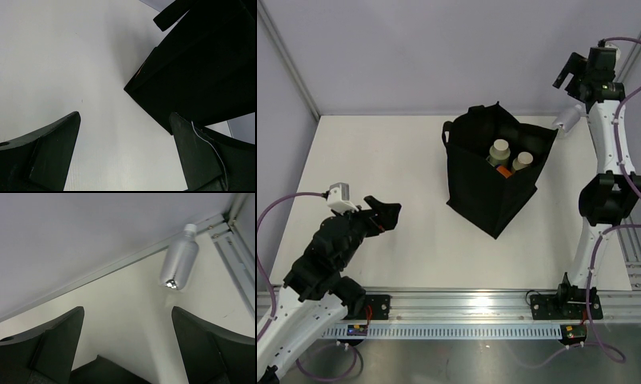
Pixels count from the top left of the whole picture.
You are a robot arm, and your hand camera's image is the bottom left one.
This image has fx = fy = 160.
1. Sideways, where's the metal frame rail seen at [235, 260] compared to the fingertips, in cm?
right 27.4 centimeters
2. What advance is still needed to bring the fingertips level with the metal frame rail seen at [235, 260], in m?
approximately 0.229 meters
